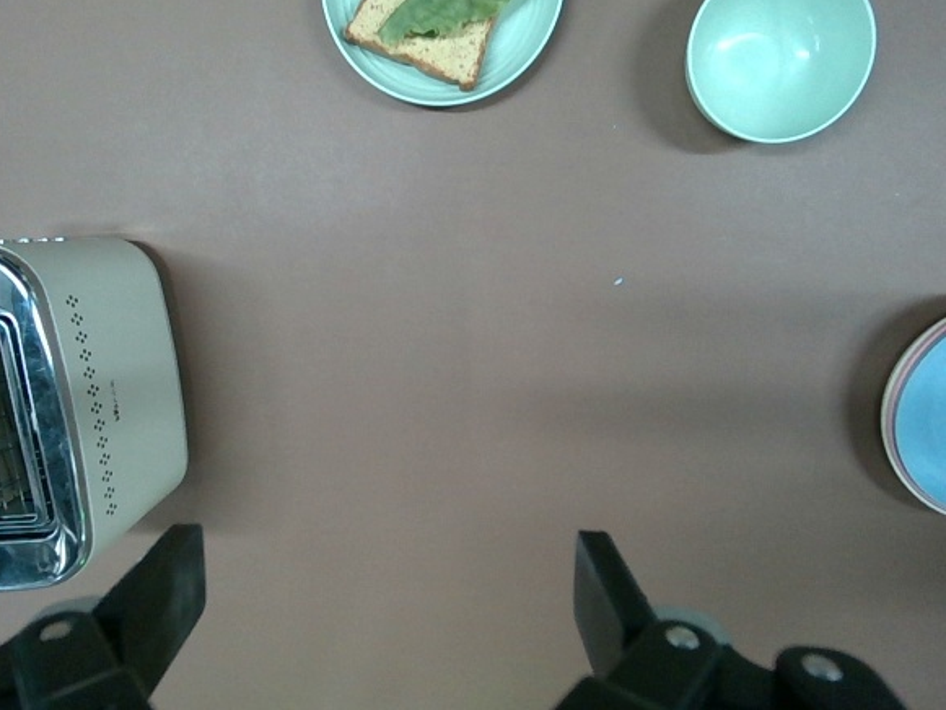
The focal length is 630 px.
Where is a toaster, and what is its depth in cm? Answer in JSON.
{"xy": [43, 334], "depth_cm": 42.1}
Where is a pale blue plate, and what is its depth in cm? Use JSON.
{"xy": [528, 21], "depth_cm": 52.1}
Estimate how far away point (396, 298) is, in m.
0.572
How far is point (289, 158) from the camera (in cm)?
56.1
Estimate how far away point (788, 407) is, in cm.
55.8
